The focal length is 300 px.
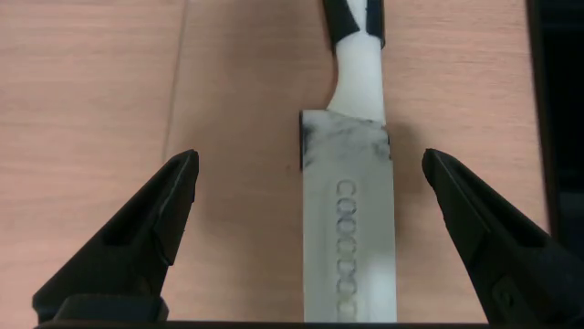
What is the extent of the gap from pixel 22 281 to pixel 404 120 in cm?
21.9

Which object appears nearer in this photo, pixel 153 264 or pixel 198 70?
pixel 153 264

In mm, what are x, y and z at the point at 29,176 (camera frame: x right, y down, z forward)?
(-147, 8, 167)

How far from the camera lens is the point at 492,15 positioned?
0.559ft

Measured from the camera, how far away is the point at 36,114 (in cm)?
17.5

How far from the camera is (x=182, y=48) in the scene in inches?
7.04

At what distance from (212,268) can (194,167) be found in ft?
0.194

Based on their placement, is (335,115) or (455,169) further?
(335,115)

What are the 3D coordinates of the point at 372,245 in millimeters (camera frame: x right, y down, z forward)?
(39, 38, 137)

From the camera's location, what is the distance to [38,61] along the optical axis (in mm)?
183

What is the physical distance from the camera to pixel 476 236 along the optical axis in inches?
3.43

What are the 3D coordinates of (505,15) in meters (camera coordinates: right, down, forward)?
(0.125, -0.085, 0.169)

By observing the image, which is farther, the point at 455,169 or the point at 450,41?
the point at 450,41

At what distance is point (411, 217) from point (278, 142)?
0.258 feet

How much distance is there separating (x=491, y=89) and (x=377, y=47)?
67 millimetres

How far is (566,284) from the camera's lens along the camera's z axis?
64 mm

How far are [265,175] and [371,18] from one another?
3.98 inches

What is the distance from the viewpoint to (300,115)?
160 mm

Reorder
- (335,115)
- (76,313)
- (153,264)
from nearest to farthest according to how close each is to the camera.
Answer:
(76,313) < (153,264) < (335,115)

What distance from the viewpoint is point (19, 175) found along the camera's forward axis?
0.549 feet

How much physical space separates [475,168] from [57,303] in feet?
0.568

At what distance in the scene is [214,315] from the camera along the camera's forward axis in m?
0.145

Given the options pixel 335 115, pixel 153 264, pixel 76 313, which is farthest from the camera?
pixel 335 115
